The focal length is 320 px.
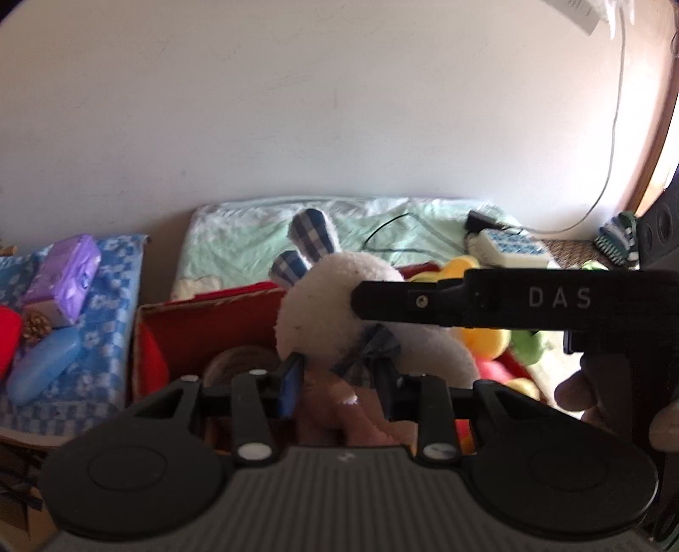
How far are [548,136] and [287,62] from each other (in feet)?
2.377

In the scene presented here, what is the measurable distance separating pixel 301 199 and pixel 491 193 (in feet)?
1.714

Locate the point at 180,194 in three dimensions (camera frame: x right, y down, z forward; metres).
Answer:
(-0.342, -0.179, 0.558)

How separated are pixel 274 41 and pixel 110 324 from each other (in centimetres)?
52.9

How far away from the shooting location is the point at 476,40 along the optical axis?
49.0 centimetres

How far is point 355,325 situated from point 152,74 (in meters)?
0.578

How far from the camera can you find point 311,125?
552 millimetres

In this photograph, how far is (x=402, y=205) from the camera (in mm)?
667

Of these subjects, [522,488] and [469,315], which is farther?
[469,315]

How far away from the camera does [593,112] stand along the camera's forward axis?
0.671 m

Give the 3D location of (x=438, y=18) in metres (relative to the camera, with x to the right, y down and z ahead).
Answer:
(0.178, -0.529, 0.446)

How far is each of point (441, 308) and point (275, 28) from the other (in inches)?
22.08

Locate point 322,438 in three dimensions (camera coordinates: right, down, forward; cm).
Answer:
(-2.3, 13.1, 24.4)

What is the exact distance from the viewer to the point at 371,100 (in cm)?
54.8

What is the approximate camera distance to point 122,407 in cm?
28.1

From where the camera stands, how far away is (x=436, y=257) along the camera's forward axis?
1.840 ft

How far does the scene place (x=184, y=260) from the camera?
455mm

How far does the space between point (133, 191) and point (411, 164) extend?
0.605 m

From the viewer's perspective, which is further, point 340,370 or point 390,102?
point 390,102

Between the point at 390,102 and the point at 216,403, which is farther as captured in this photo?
the point at 390,102

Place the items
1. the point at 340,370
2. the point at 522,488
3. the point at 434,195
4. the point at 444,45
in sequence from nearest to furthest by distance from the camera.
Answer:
the point at 522,488, the point at 340,370, the point at 444,45, the point at 434,195

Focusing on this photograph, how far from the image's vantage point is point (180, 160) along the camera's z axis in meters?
0.513

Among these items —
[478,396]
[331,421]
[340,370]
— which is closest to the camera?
[478,396]
